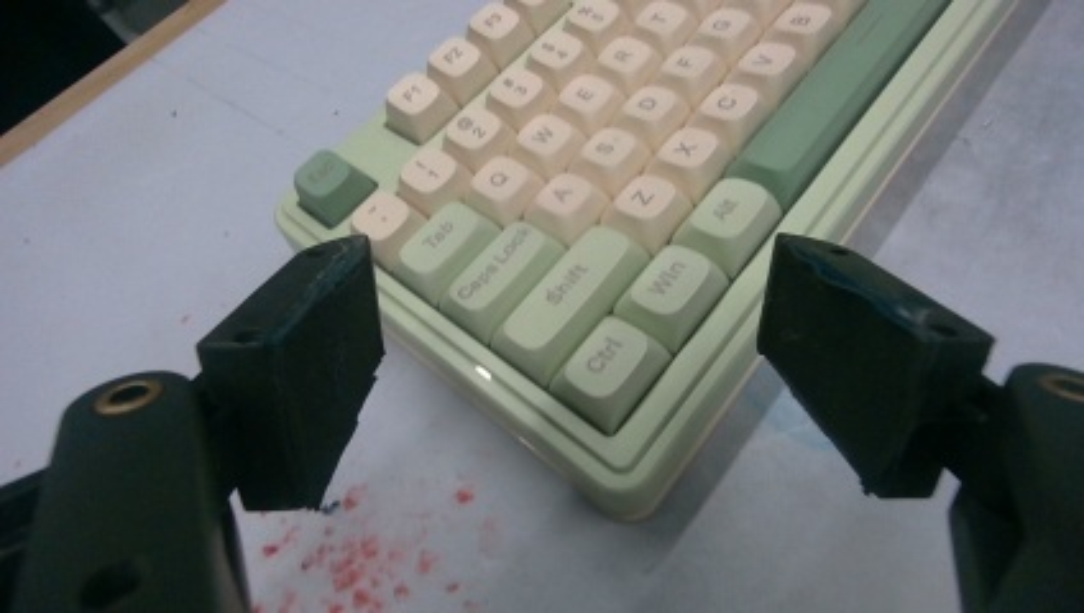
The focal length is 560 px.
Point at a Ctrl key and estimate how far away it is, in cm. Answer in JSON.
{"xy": [612, 371], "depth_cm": 11.7}
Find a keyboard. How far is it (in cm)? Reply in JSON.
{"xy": [571, 182], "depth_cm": 14.6}
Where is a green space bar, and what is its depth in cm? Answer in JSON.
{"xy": [781, 159], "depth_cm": 13.5}
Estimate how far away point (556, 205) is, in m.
0.143
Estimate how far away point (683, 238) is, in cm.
13.2
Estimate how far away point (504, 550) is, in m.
0.131
